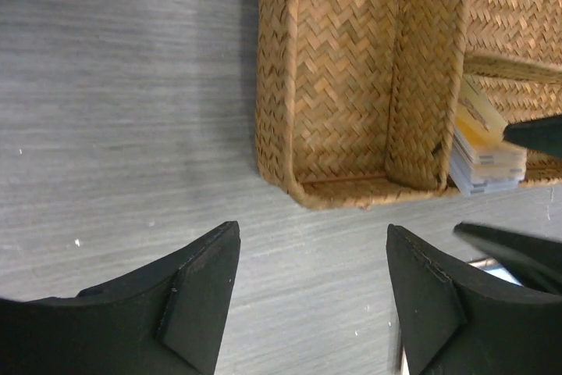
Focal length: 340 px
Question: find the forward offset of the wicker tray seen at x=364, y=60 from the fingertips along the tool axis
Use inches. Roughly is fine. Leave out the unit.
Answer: 5

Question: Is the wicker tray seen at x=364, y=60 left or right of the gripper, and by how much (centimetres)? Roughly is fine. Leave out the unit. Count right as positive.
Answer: 4

